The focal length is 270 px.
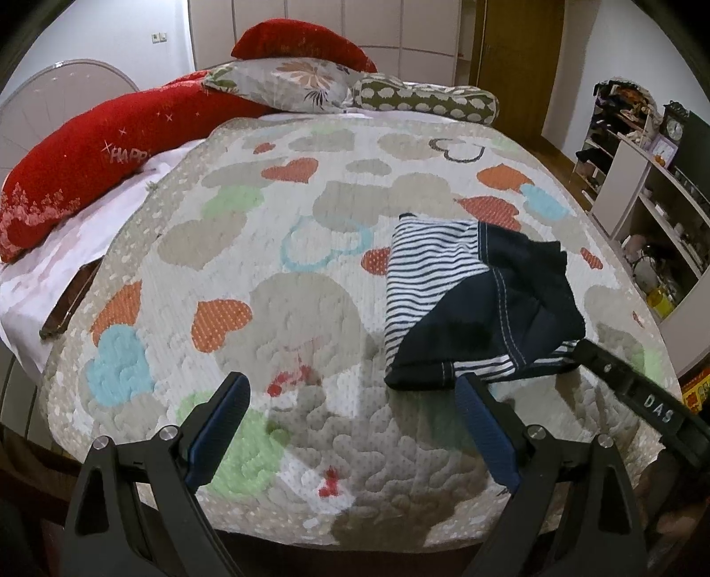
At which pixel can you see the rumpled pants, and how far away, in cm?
(466, 302), 18.0 cm

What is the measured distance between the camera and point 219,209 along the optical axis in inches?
13.11

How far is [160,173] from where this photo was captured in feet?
1.553

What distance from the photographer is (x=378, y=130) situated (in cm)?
50.4

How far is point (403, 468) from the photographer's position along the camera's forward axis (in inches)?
6.23

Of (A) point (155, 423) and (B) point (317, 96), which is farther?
(B) point (317, 96)

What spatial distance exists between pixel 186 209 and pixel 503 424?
1.439ft

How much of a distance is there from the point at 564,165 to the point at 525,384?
290.7cm

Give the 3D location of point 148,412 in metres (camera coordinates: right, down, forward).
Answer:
(-0.170, 0.096, 0.165)

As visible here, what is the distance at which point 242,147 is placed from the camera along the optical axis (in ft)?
1.543

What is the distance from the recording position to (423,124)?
0.548m

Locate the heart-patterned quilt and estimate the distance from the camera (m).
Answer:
(310,310), 0.228 m

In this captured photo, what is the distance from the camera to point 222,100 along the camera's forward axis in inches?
21.12

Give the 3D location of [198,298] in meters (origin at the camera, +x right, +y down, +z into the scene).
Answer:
(-0.151, 0.001, 0.236)

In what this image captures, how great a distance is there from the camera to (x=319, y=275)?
0.829 ft

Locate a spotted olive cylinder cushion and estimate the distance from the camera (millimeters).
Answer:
[425,102], 591 millimeters

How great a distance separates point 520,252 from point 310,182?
29.2 cm

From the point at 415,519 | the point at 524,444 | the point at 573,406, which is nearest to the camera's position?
the point at 524,444

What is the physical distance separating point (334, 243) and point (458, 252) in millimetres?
129

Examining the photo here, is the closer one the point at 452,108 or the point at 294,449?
the point at 294,449

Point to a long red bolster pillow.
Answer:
(106,168)

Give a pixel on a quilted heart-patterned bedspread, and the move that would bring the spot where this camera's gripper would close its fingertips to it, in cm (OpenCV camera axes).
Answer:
(275, 248), offset (-8.1, -8.7, 14.7)

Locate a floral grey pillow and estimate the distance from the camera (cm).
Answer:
[289,84], 54.8 cm
